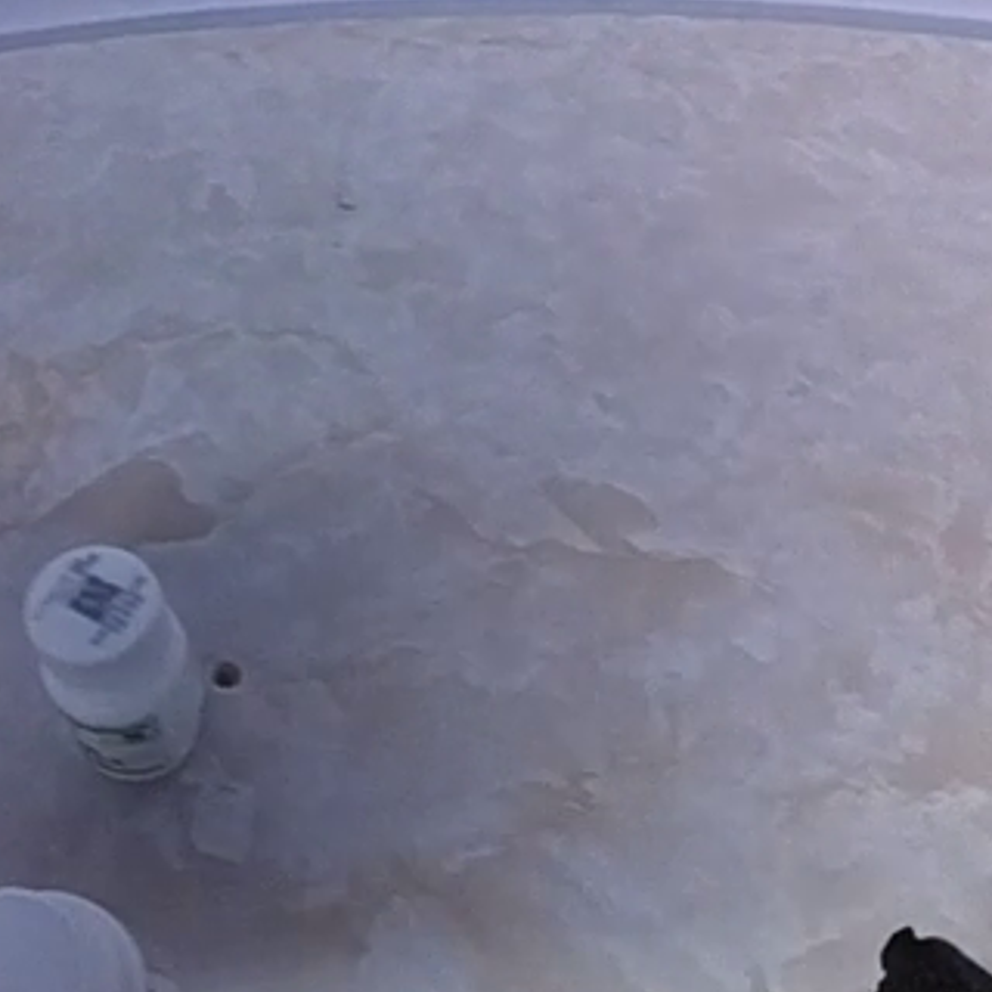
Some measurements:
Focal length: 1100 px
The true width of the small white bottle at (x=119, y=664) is 2.9 cm.
